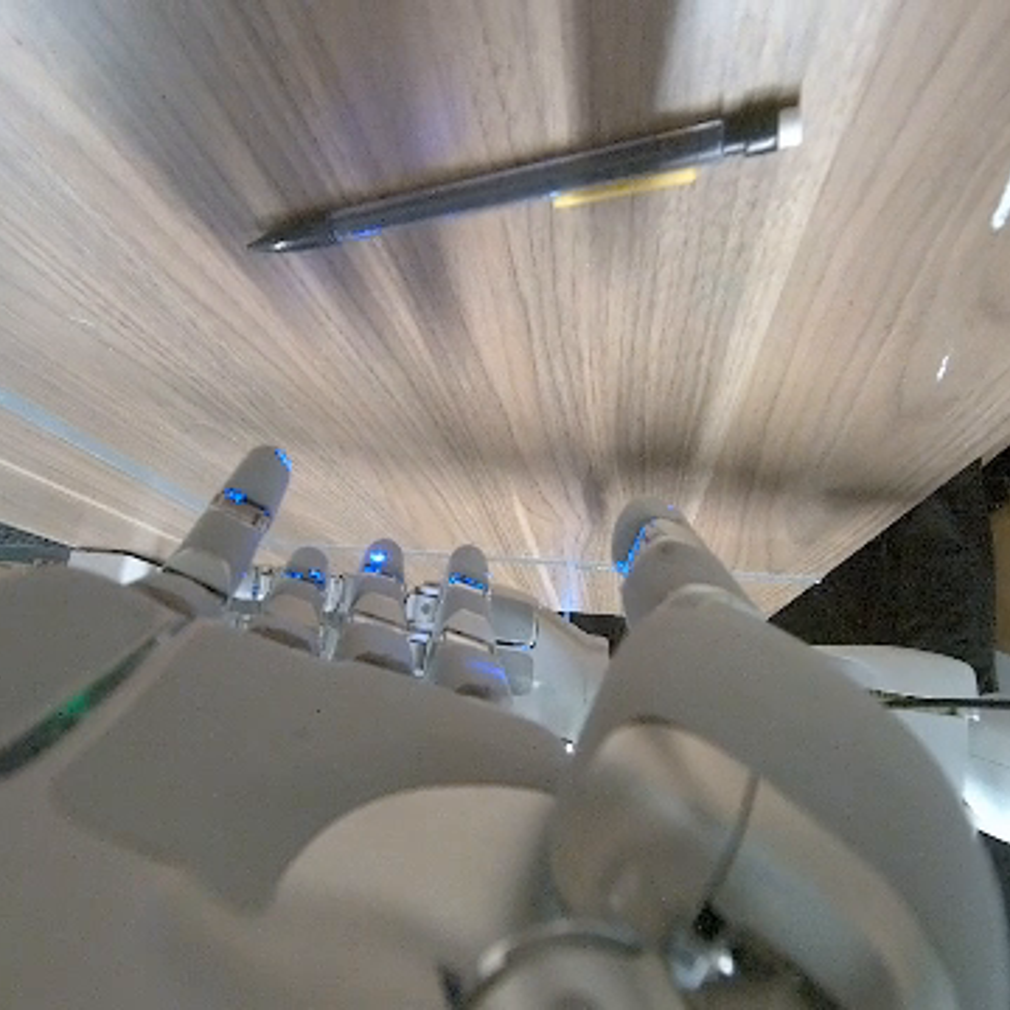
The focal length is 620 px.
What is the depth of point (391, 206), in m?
0.165
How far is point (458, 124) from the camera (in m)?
0.142
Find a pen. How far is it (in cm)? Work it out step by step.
Location: (531, 183)
Edges: (286, 252), (801, 122)
Size in the image = sqrt((801 - 286)^2 + (252 - 122)^2) = 531 px
Real size: about 13.7 cm
Distance from the camera = focal length * real size / size in the image = 620 * 13.7 / 531 = 16.0 cm
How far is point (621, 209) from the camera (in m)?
0.160
